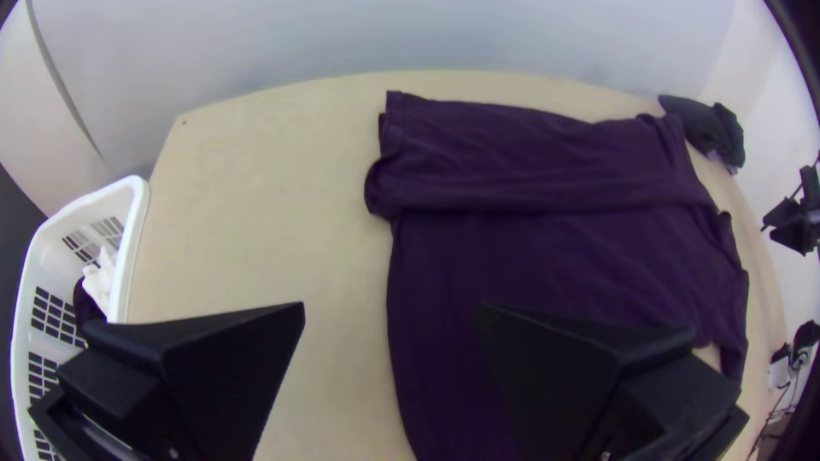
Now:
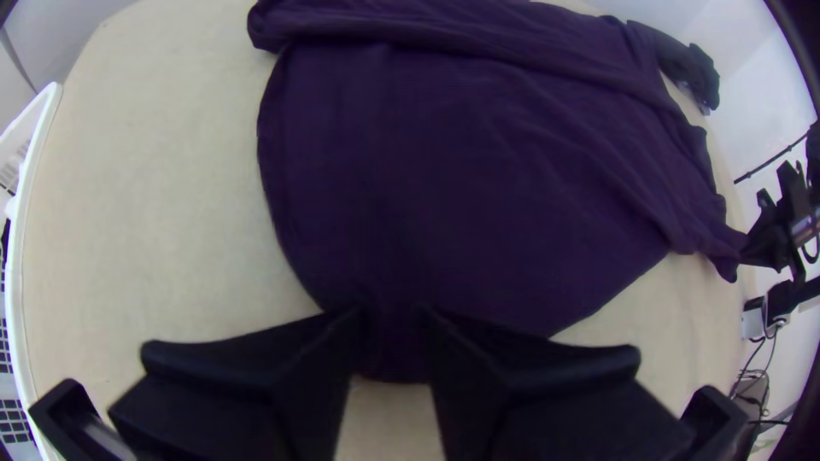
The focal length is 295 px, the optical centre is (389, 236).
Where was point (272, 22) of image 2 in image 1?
[386, 194]
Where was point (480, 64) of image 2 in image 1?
[548, 221]
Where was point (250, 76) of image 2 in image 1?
[366, 237]
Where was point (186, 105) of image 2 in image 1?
[309, 260]
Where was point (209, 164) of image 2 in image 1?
[345, 323]
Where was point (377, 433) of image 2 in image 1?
out of view
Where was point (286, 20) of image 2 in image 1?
[396, 192]
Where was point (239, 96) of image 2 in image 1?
[360, 260]
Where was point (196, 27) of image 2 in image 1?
[295, 164]
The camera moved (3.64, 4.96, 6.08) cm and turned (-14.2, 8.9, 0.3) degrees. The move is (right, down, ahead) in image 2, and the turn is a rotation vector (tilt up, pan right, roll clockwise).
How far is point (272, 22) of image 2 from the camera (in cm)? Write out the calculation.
Same point in image 1: (386, 194)
Lens distortion: too large to triangulate
Depth by eye ≈ 13.8 cm
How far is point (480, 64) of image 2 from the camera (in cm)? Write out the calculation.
Same point in image 1: (548, 221)
Lens distortion: too large to triangulate
Depth by eye ≈ 17.4 cm
